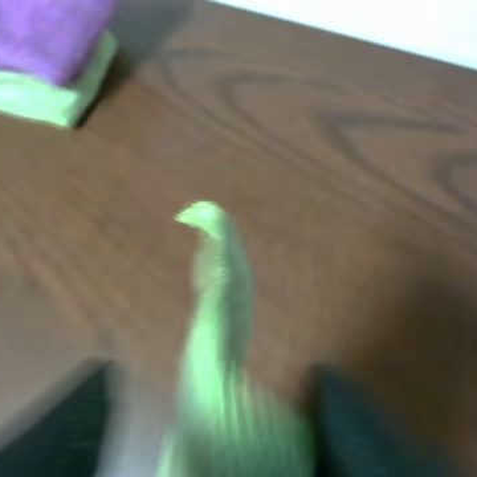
Question: Along the hand's own axes, what displacement gets it to the cloth at (33, 37)?
[A] right by 0.16 m, then up by 0.07 m, then forward by 0.34 m [B] left by 0.16 m, then down by 0.07 m, then forward by 0.34 m [C] right by 0.16 m, then down by 0.07 m, then forward by 0.34 m [D] left by 0.16 m, then up by 0.07 m, then forward by 0.34 m
Answer: [D] left by 0.16 m, then up by 0.07 m, then forward by 0.34 m

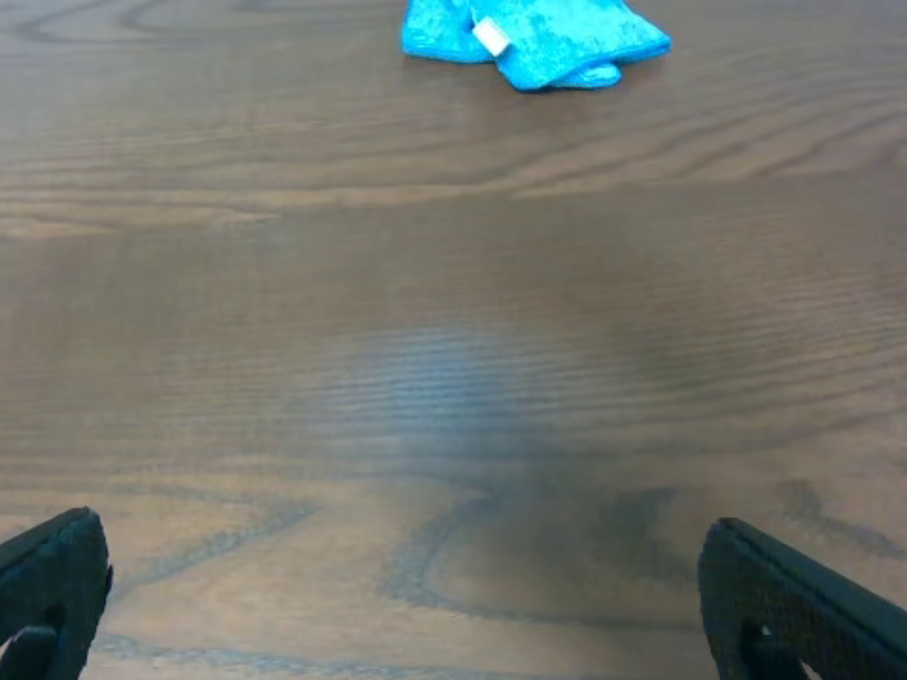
Question: Along the hand's own axes, what displacement gets it to the blue cloth at (573, 36)?
[A] left by 0.11 m, then up by 0.08 m, then forward by 0.36 m [B] right by 0.11 m, then down by 0.08 m, then forward by 0.36 m [C] left by 0.11 m, then down by 0.08 m, then forward by 0.36 m [D] right by 0.11 m, then up by 0.08 m, then forward by 0.36 m
Answer: [D] right by 0.11 m, then up by 0.08 m, then forward by 0.36 m

